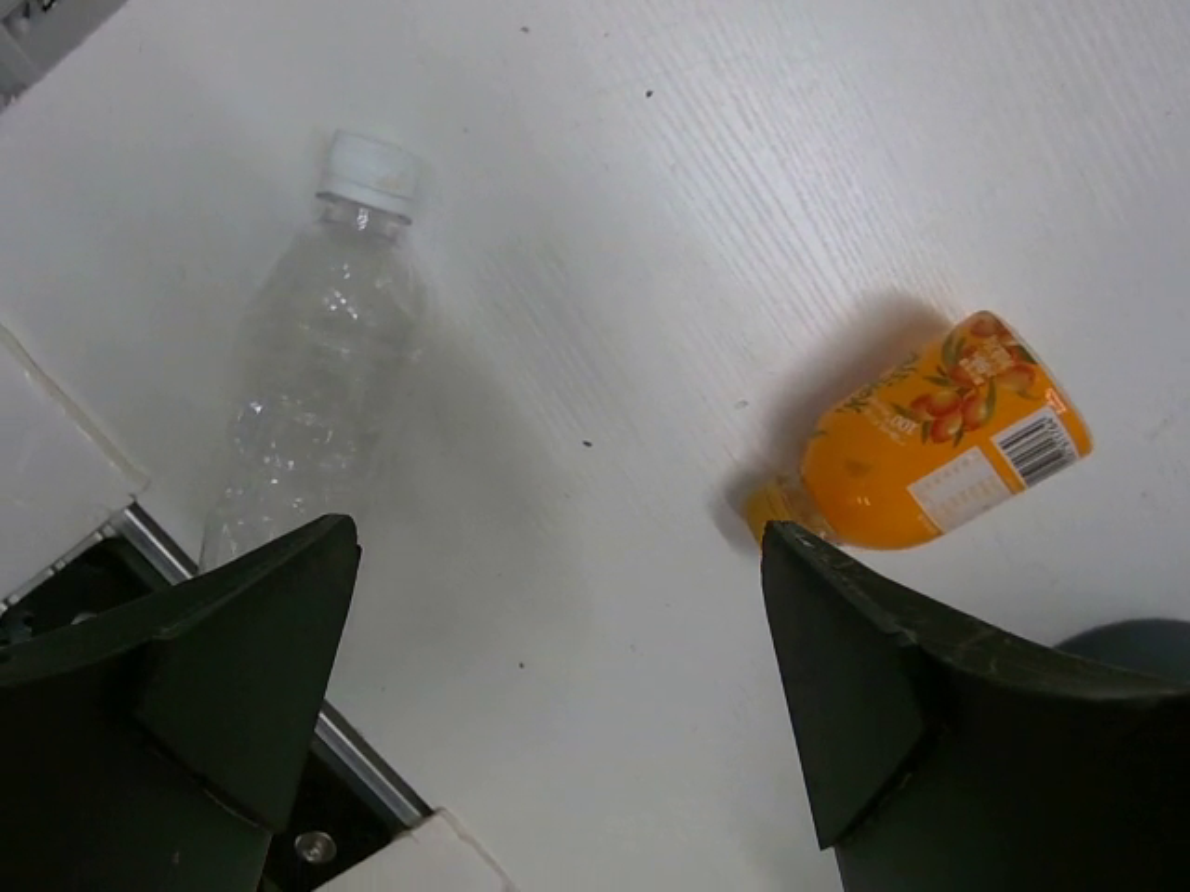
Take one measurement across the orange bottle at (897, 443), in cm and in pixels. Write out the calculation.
True size: about 5.9 cm
Edges: (864, 387), (949, 529)
Apparent size = sqrt((949 - 864)^2 + (529 - 387)^2) = 165 px
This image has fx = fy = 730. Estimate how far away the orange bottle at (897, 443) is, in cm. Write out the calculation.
Distance = focal length * true size / apparent size = 730 * 5.9 / 165 = 26.1 cm
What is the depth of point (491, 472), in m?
0.31
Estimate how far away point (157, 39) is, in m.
0.26
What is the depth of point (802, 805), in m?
0.37
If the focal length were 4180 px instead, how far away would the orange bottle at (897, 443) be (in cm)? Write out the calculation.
Distance = focal length * true size / apparent size = 4180 * 5.9 / 165 = 149.5 cm
